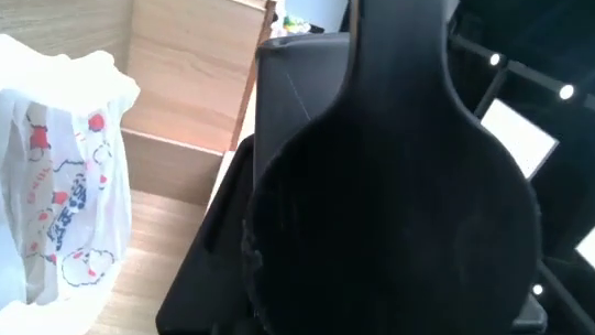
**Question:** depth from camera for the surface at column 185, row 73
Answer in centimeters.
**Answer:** 73.0cm.

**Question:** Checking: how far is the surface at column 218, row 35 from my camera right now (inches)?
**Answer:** 27.7in.

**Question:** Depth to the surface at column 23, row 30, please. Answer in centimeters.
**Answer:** 37.3cm.

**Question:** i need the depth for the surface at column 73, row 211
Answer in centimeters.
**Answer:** 45.7cm.

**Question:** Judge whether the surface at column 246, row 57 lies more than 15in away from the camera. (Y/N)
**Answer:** Y.

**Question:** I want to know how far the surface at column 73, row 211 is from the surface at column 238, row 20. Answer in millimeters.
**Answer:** 449mm.

